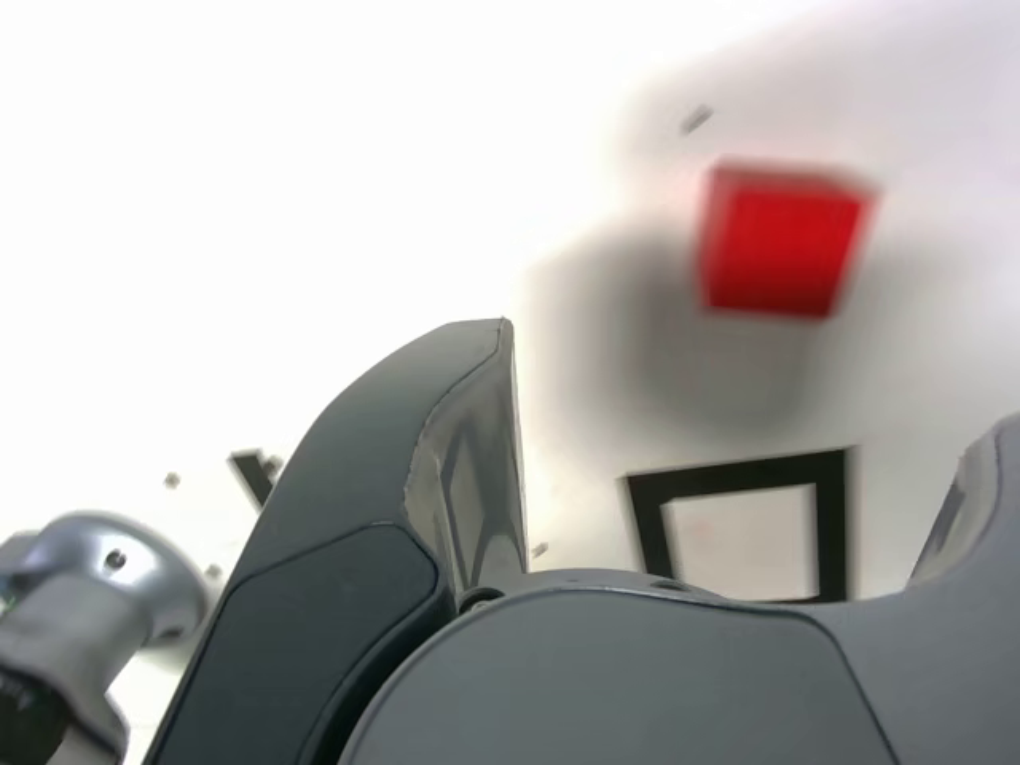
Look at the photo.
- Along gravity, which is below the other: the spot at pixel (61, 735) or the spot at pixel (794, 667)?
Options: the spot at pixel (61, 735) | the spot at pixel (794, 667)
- the spot at pixel (61, 735)
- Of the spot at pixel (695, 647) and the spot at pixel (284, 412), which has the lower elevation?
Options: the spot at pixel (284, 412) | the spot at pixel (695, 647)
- the spot at pixel (284, 412)
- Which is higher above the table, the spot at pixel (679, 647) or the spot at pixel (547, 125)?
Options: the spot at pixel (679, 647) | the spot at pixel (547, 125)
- the spot at pixel (679, 647)
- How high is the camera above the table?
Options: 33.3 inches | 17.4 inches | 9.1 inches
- 9.1 inches
